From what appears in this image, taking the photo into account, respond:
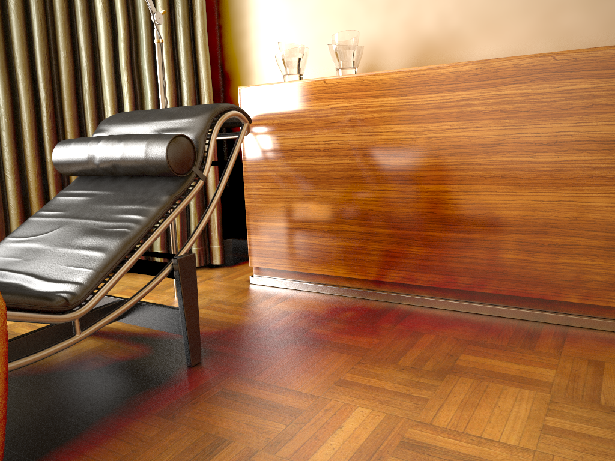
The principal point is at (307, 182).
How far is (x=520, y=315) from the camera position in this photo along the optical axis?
72.3 inches

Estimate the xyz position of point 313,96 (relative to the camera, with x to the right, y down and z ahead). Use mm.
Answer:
(23, -348, 2152)

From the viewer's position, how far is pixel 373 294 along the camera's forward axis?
6.96 feet

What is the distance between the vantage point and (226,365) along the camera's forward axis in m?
1.59

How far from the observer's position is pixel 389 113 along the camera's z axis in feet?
6.53

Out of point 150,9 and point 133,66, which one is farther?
point 133,66

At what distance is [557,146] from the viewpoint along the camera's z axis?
1709 millimetres

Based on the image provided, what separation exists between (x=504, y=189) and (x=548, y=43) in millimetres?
693

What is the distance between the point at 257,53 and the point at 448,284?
1.57m

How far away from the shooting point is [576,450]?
110 cm

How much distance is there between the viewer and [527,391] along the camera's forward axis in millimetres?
1351

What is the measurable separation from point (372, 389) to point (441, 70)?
1.10m

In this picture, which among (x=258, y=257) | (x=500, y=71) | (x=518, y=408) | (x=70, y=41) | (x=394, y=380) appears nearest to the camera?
(x=518, y=408)

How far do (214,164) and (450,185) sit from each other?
0.84 metres

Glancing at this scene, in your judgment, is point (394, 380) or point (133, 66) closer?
point (394, 380)

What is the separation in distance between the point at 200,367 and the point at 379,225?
86 cm

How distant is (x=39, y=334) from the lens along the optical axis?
1.51 m

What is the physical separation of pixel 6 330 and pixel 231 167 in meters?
0.85

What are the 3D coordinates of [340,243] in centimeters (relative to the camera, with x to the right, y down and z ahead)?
(13, 25, 216)

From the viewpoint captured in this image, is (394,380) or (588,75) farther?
(588,75)

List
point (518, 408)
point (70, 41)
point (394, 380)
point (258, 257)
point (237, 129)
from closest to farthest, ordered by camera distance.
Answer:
point (518, 408) < point (394, 380) < point (258, 257) < point (70, 41) < point (237, 129)

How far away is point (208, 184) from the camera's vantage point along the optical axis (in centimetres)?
274

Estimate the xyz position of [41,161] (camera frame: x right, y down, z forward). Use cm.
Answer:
(-131, -11, 262)
